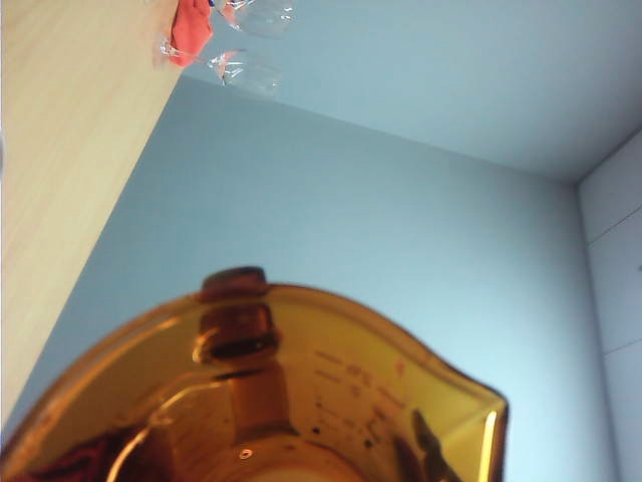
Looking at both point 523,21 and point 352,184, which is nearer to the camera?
point 523,21

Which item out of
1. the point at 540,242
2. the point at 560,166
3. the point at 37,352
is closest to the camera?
the point at 37,352

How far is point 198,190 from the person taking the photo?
6.984ft

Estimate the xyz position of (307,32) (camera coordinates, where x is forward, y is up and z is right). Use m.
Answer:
(2.185, 0.986, -0.092)

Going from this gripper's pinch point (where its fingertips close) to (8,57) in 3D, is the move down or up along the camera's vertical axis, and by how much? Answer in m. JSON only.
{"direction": "up", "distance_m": 0.198}

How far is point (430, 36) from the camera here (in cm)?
212.4

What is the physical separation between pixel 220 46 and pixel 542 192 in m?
1.956

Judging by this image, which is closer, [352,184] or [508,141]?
[352,184]

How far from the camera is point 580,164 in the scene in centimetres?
264.1

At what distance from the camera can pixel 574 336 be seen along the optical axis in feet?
7.282

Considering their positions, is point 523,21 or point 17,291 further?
point 523,21

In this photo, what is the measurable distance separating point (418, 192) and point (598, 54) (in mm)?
1017

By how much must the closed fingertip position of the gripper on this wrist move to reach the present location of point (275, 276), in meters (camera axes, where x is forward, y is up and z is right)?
(1.894, -0.125, -0.216)

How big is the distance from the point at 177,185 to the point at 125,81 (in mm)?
1500

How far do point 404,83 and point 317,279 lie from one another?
44.03 inches

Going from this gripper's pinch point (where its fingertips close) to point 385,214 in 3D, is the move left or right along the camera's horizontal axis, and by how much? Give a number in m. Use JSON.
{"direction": "right", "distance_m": 0.310}

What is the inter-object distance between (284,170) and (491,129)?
1.162m

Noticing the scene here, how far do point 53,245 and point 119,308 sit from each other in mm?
1266

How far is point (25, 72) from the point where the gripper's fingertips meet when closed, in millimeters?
477

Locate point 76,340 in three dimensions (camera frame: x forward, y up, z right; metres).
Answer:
(1.634, -0.361, -0.891)

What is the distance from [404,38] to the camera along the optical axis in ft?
7.055

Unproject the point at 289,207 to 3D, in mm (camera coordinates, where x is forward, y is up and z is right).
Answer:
(2203, 156, -181)

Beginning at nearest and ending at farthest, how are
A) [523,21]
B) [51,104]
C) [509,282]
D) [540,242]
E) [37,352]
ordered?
1. [51,104]
2. [37,352]
3. [523,21]
4. [509,282]
5. [540,242]

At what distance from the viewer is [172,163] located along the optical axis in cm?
217.5

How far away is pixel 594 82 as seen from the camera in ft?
7.237

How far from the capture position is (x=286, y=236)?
2112 millimetres

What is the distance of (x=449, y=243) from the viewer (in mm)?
2321
